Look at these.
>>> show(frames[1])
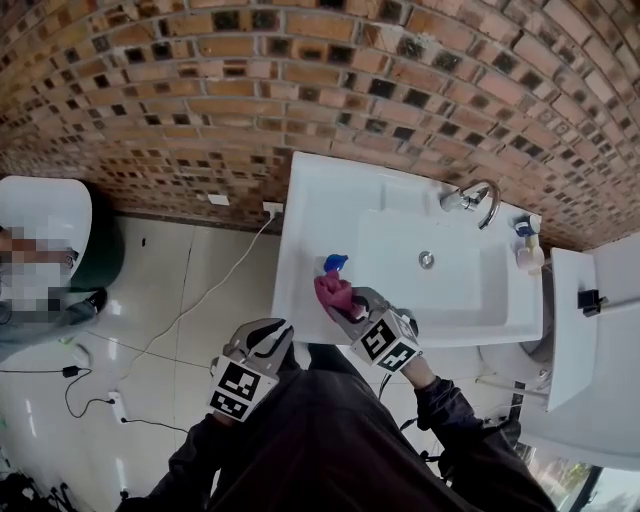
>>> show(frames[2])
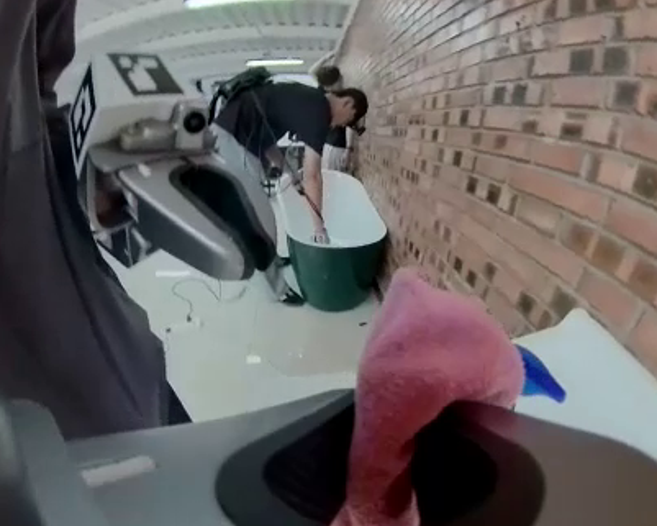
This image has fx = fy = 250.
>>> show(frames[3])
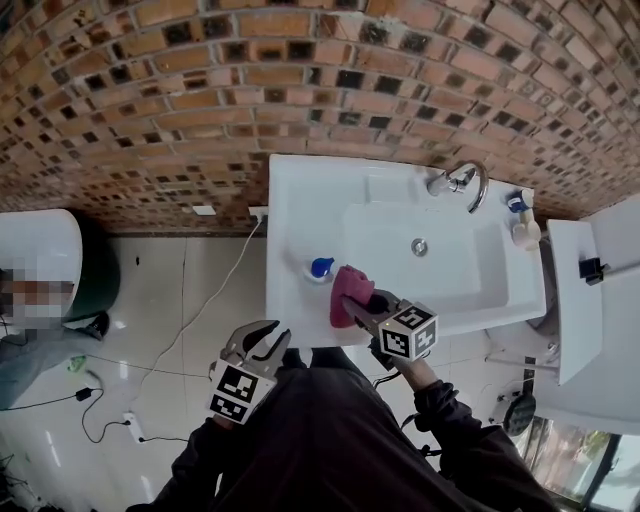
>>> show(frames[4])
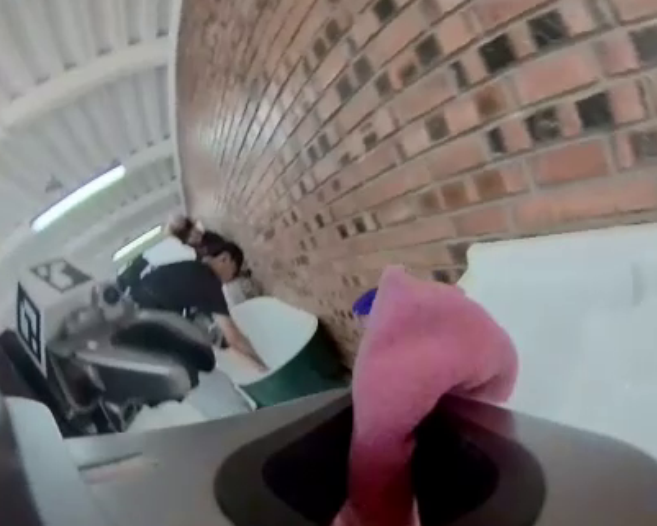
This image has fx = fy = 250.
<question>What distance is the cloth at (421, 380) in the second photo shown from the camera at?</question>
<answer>~68mm</answer>
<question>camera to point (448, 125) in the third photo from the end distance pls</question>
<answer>~686mm</answer>
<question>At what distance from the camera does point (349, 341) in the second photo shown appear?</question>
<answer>~1368mm</answer>
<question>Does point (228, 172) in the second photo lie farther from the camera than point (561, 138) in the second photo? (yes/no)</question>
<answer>no</answer>
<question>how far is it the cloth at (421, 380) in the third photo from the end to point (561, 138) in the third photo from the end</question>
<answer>~518mm</answer>
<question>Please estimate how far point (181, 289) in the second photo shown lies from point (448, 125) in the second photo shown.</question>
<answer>~1979mm</answer>
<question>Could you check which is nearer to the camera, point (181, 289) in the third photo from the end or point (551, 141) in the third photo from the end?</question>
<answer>point (551, 141) in the third photo from the end</answer>
